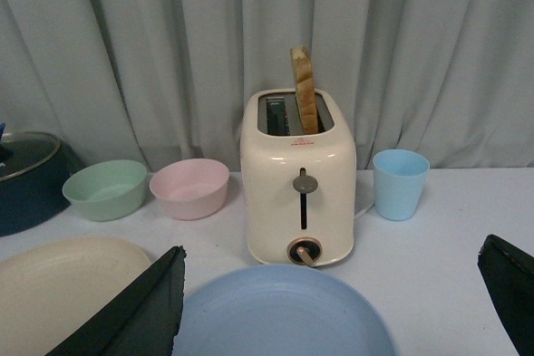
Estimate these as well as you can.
Operator: so is the light blue plate seen at (x=278, y=331) left of the tool tip or what
Robot: yes
Operator: Along the approach direction, how far is the light blue plate seen at (x=278, y=331) past the fingertips? A rough figure will do.
Robot: 159 millimeters
Operator: Going by the picture from the wrist, should the gripper shift up or shift down to point at the light blue plate seen at (x=278, y=331)?
Robot: down
Operator: Operator question: is the cream-beige plate seen at (x=63, y=294) to the gripper's left in this view?
Robot: yes
